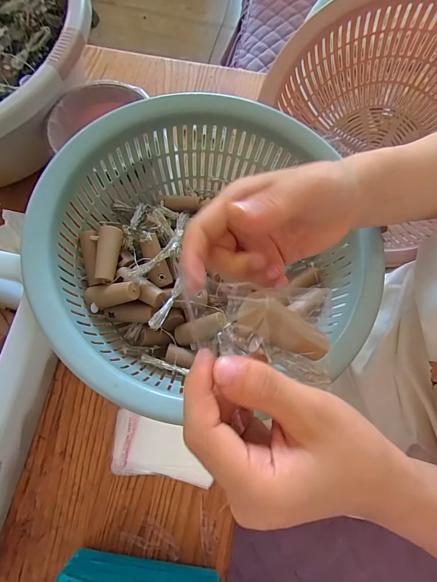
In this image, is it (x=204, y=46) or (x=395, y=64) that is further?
(x=204, y=46)

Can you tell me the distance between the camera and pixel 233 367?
5.49 inches

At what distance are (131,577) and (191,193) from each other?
0.364 metres

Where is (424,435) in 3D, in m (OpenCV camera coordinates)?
(0.172, 0.120, 0.270)

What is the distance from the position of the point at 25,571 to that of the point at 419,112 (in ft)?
2.174

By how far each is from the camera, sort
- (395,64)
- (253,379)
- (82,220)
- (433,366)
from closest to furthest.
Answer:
1. (253,379)
2. (433,366)
3. (82,220)
4. (395,64)

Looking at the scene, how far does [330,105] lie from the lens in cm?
44.2

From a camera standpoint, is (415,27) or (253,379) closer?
(253,379)

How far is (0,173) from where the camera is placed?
0.358 meters

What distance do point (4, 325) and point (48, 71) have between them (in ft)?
0.810

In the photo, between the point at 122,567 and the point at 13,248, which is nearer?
the point at 122,567

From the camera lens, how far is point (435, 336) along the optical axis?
9.54 inches

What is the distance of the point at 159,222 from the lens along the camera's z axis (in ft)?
1.026

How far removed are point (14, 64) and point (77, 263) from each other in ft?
0.699

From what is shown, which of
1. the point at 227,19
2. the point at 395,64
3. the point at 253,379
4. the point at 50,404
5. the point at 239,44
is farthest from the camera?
the point at 227,19

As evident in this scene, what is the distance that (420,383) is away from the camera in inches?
10.50

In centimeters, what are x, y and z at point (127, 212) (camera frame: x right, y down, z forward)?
(-9.5, -8.2, 33.9)

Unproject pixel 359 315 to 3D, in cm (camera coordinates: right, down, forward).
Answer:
(11.5, 2.0, 26.3)

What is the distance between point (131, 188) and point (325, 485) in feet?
1.024

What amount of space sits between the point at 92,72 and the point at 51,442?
0.472m

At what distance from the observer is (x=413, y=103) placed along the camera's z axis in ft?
1.375

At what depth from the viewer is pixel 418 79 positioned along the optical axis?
1.321ft

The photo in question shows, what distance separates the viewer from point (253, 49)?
2.017 ft
